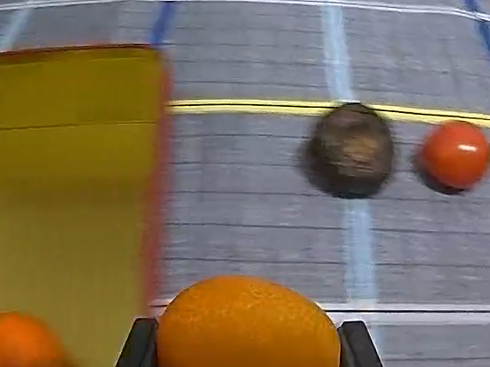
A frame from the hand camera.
- Say whether the orange fruit located at 248,356 appears up or down from the dark brown fruit located at 351,149 in the image.
- down
- In this image, would the orange fruit located at 248,356 be right or left of the dark brown fruit located at 351,149?
- left
- Is a gripper opening of 2 cm too small to fit around the dark brown fruit located at 351,149?
- yes
- Does moving the orange fruit located at 248,356 to where the dark brown fruit located at 351,149 is mean moving it farther from the camera or closer to the camera?
- farther
